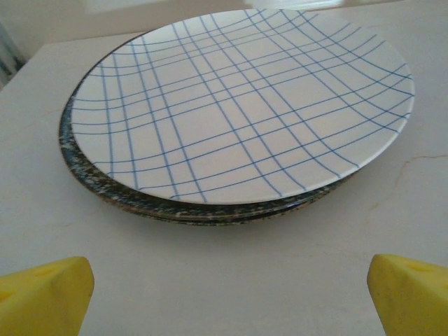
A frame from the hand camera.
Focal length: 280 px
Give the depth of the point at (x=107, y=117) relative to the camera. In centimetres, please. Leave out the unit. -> 20.4
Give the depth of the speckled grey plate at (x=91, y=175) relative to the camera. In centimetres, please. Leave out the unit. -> 17.8
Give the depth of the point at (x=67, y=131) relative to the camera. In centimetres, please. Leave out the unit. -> 20.6
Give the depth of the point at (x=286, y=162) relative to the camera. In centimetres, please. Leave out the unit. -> 16.0
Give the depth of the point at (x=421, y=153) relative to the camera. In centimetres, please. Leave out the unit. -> 19.7
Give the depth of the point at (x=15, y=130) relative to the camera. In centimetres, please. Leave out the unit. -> 26.9
